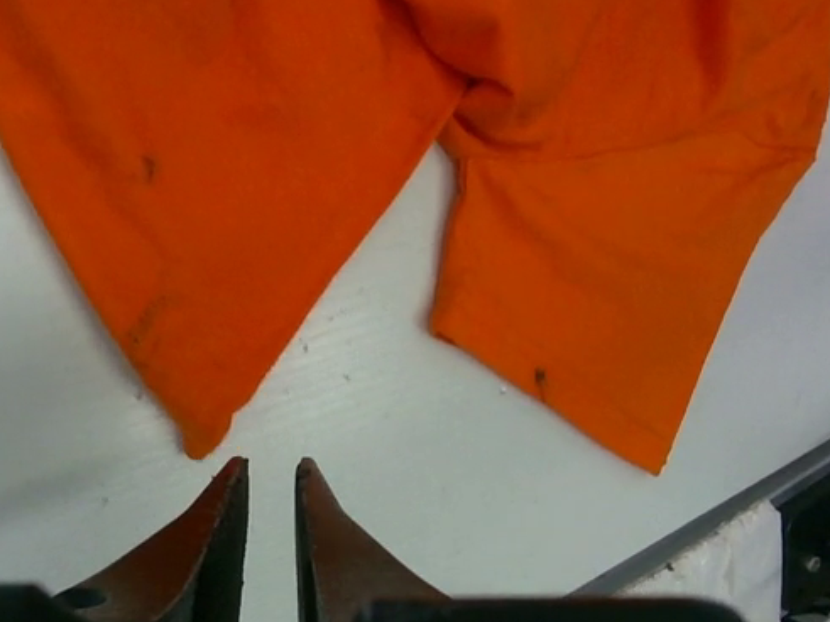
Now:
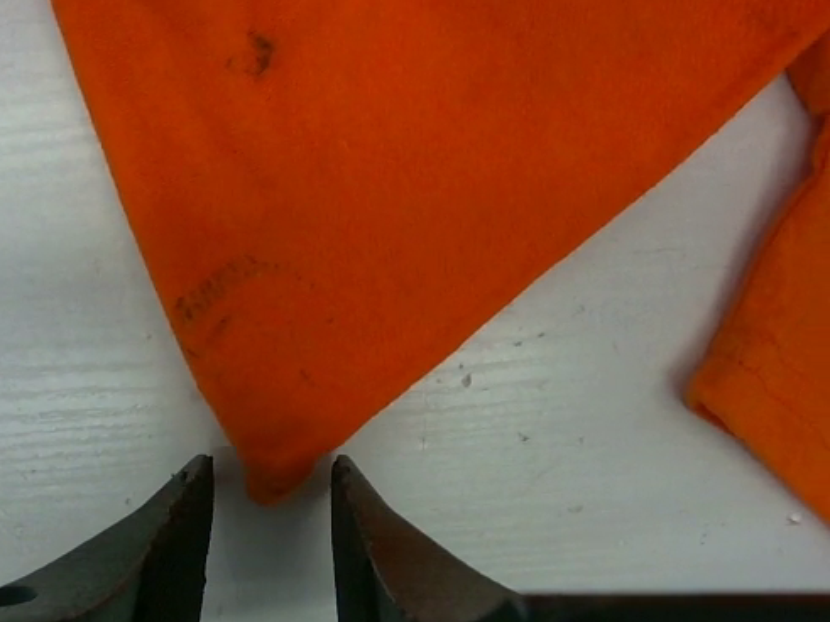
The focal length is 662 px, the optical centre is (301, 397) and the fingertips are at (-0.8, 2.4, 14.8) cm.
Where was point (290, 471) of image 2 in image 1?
[212, 431]
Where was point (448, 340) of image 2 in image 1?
[290, 327]
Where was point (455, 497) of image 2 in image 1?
[315, 425]
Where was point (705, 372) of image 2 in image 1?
[436, 312]
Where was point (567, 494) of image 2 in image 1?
[378, 408]
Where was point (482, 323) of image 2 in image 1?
[307, 313]
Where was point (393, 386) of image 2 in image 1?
[265, 362]
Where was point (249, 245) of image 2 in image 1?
[162, 290]
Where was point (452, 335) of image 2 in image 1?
[292, 324]
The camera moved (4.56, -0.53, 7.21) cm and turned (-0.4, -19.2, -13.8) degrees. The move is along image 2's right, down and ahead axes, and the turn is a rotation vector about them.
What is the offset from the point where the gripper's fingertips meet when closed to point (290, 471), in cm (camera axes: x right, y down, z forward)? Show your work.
Same point in image 1: (212, 431)
Lens distortion: small
Corrected for the turn = (212, 431) rotated by (0.4, 19.2, 13.8) degrees = (429, 431)
Parallax in x = 429 - 290 = 139 px
Pixels from centre = 429 - 301 = 128 px
Depth = (focal length * move right - pixels from centre * move ahead) / parallax = (662 * 4.56 - 128 * 7.21) / 139 = (3018.72 - 922.88) / 139 = 2095.84 / 139 = 15.1 cm
Right of the camera = (x - centre x) * depth / focal length = (290 - 301) * 15.1 / 662 = -0.3 cm
Down from the camera = (y - centre y) * depth / focal length = (471 - 397) * 15.1 / 662 = 1.7 cm
Offset = (right, down, depth) - fingertips = (-0.3, 1.7, 15.1) - (-0.8, 2.4, 14.8) = (0.5, -0.7, 0.3) cm
Between the fingers? maybe
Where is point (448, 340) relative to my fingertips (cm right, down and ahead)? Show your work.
Same point in image 1: (290, 327)
Lens distortion: small
Corrected for the turn = (290, 327) rotated by (0.4, 19.2, 13.8) degrees = (536, 345)
Parallax in x = 536 - 448 = 88 px
Pixels from centre = 536 - 301 = 235 px
Depth = (focal length * move right - pixels from centre * move ahead) / parallax = (662 * 4.56 - 235 * 7.21) / 88 = (3018.72 - 1694.35) / 88 = 1324.37 / 88 = 15.0 cm
Right of the camera = (x - centre x) * depth / focal length = (448 - 301) * 15.0 / 662 = 3.3 cm
Down from the camera = (y - centre y) * depth / focal length = (340 - 397) * 15.0 / 662 = -1.3 cm
Offset = (right, down, depth) - fingertips = (3.3, -1.3, 15.0) - (-0.8, 2.4, 14.8) = (4.1, -3.7, 0.2) cm
Between the fingers? no
